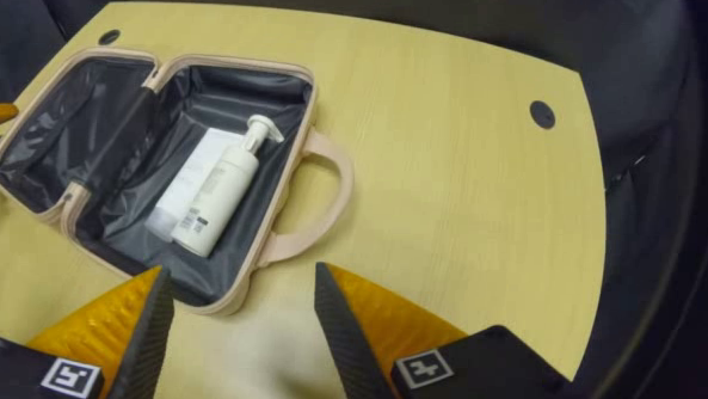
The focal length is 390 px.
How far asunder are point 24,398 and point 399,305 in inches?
4.28

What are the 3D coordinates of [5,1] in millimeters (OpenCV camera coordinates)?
(-631, -419, 425)

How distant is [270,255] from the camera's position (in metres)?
0.373

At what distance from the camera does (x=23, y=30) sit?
500mm

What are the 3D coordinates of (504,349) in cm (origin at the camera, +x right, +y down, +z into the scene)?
(4.3, 4.5, 9.1)

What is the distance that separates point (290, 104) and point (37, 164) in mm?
346

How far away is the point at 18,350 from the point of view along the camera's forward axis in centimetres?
6.2

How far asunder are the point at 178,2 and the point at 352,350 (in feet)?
2.359

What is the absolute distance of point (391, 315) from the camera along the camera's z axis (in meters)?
0.117

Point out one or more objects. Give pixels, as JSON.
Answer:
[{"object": "white pump bottle", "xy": [222, 188]}, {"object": "wooden table", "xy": [466, 204]}, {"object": "handle", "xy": [325, 204]}, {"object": "beige suitcase", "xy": [299, 151]}]

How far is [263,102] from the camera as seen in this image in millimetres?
458

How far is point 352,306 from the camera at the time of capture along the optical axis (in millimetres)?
123

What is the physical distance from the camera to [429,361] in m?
0.088

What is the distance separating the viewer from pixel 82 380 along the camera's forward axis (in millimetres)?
63

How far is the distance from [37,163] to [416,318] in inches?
19.84
